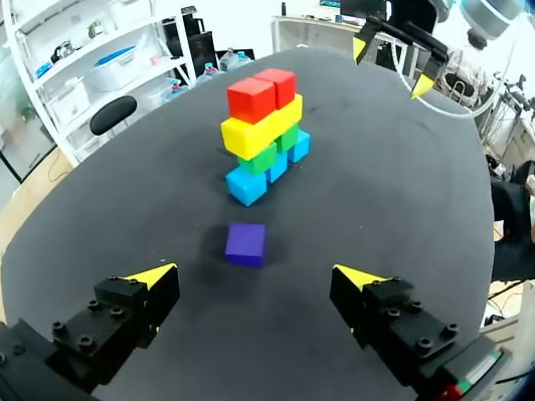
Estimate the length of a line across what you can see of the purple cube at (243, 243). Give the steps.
Actual size ≈ 3.2 cm
Endpoints: (227, 242), (264, 246)
Size in pixels = √((264 - 227)² + (246 - 242)²) = 37 px
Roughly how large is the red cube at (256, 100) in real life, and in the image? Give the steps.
Actual size ≈ 4.0 cm
Endpoints: (228, 100), (275, 100)
Size in pixels = 275 - 228 = 47 px
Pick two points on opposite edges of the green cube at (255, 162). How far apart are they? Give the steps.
Actual size ≈ 3.6 cm
Endpoints: (244, 167), (276, 154)
Size in pixels = √((276 - 244)² + (167 - 154)²) = 35 px
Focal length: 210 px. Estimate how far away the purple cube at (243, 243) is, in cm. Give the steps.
Depth = focal length · actual size / size in pixels = 210 · 3.2 / 37 = 18.2 cm
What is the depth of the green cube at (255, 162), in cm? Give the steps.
Depth = focal length · actual size / size in pixels = 210 · 3.6 / 35 = 21.6 cm
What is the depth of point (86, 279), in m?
0.18
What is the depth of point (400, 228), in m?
0.19
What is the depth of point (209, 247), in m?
0.20
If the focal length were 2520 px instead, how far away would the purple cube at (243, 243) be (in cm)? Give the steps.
Depth = focal length · actual size / size in pixels = 2520 · 3.2 / 37 = 217.9 cm
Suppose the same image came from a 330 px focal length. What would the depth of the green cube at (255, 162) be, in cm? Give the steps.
Depth = focal length · actual size / size in pixels = 330 · 3.6 / 35 = 33.9 cm
